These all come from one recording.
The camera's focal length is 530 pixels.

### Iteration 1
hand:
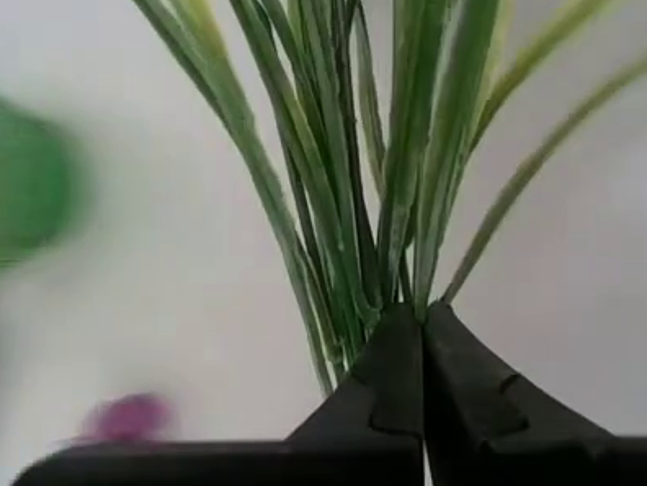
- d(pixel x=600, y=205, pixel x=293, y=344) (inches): 4.4
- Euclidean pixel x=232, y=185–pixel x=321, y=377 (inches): 3.0
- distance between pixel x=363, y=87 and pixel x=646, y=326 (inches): 4.3

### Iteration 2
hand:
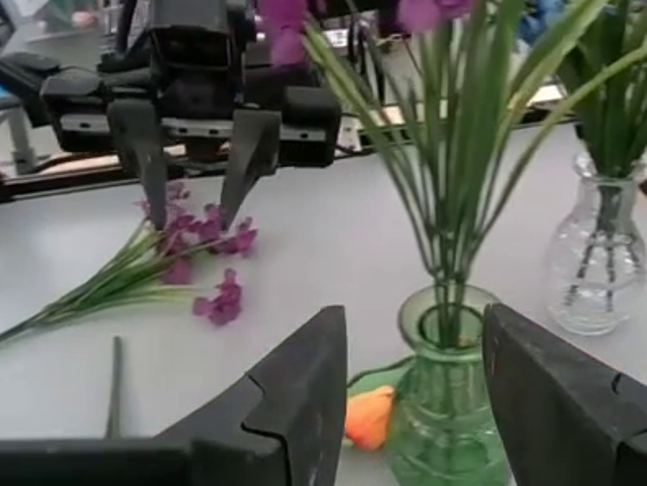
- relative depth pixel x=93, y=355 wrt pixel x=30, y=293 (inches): -3.3

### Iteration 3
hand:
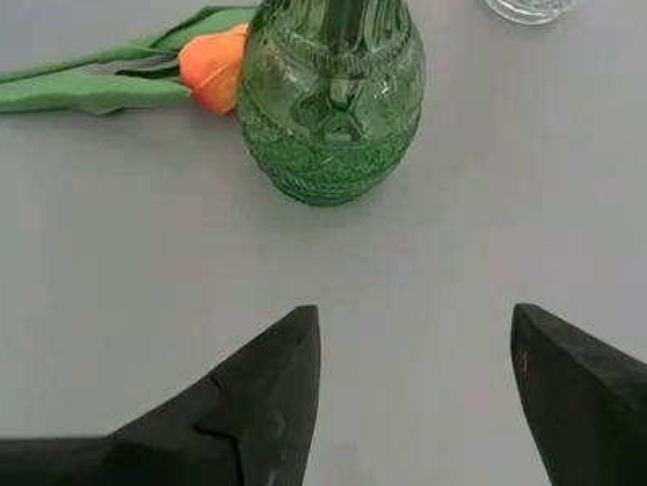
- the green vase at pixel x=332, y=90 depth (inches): 7.0
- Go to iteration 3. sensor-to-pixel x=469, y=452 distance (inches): 7.9
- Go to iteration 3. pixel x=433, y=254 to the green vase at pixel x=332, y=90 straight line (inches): 3.7
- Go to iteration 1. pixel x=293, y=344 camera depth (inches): 7.6
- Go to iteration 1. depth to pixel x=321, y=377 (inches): 7.4
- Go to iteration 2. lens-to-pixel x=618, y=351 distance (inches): 14.7
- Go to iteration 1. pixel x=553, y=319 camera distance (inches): 6.0
